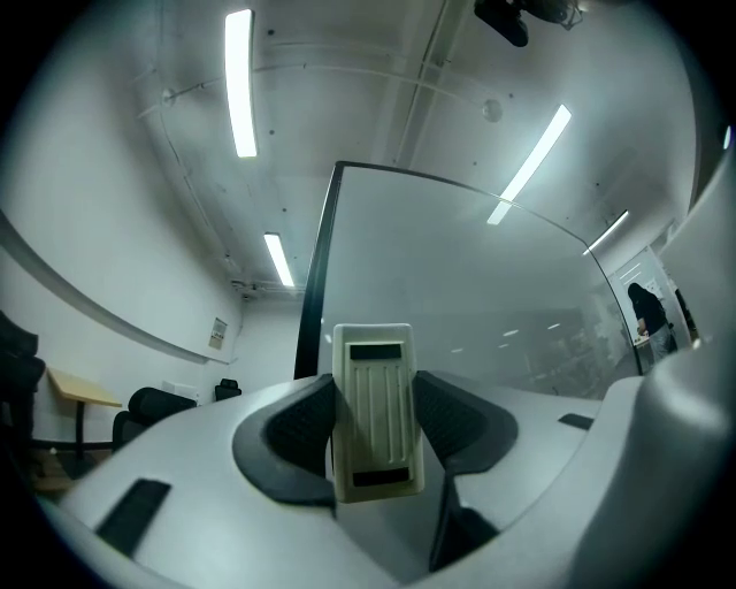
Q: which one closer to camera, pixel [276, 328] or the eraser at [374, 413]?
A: The eraser at [374, 413].
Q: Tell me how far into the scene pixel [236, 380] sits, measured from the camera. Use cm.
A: I'd say 282.8 centimeters.
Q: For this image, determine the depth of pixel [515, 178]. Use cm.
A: Maybe 134.5 centimeters.
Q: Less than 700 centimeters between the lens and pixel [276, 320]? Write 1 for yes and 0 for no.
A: 1
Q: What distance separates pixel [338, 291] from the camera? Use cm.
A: I'd estimate 19.6 centimeters.
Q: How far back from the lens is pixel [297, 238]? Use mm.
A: The camera is 2756 millimeters from pixel [297, 238].
